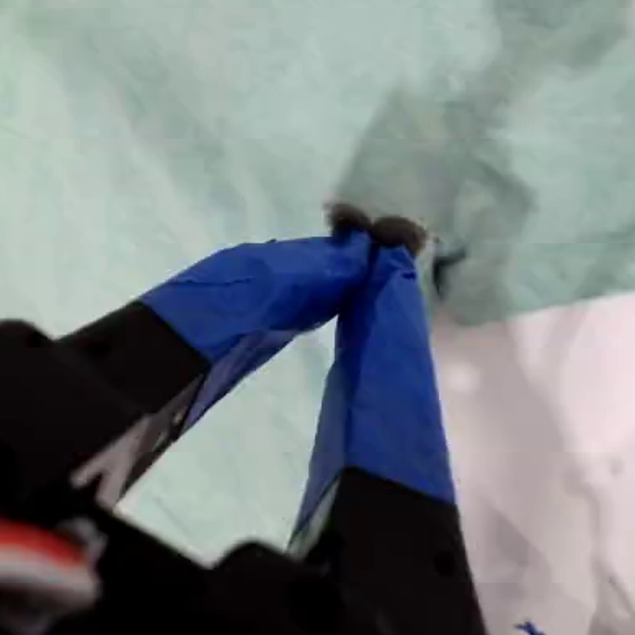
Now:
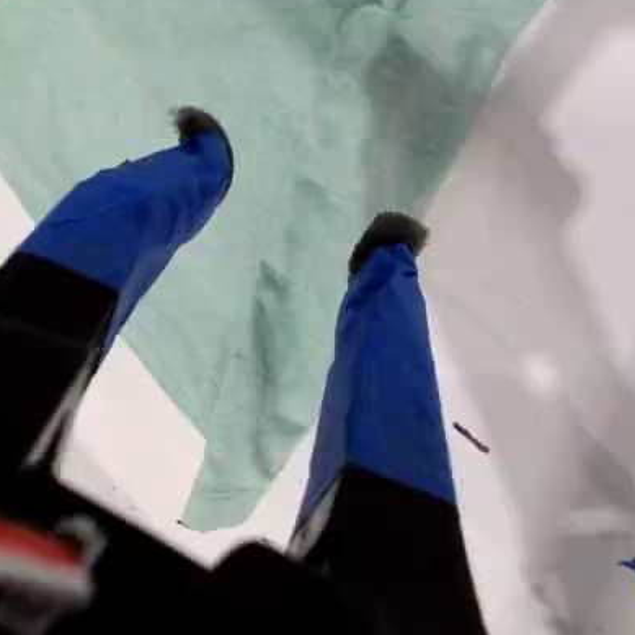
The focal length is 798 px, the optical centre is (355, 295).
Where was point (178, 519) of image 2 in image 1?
hidden
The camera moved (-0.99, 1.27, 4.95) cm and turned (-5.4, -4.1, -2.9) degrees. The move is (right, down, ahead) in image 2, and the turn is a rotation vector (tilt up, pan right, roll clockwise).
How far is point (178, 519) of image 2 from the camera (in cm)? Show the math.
Match in image 1: hidden, so can't triangulate
Estimated depth ≈ 35.7 cm
